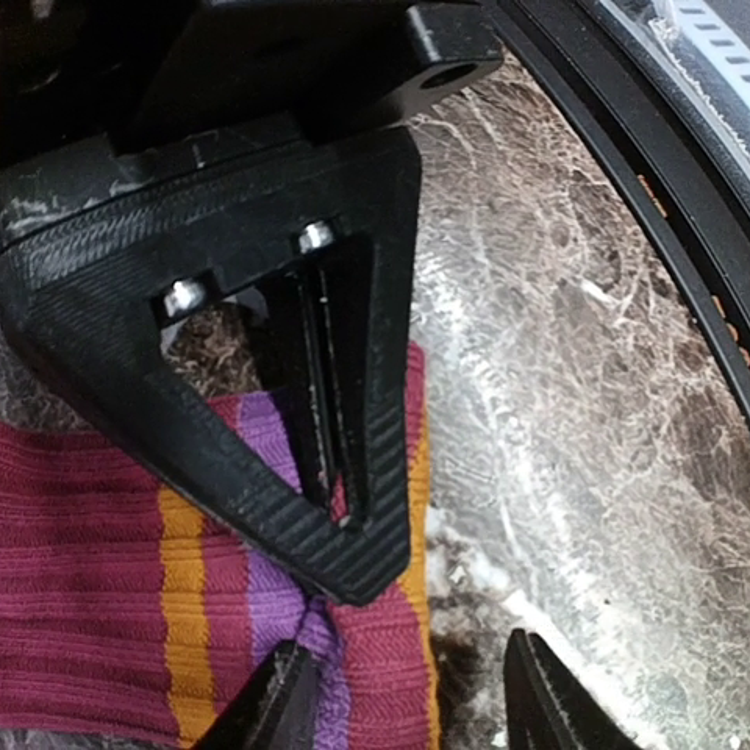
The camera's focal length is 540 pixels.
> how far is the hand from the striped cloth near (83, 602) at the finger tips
About 7.1cm.
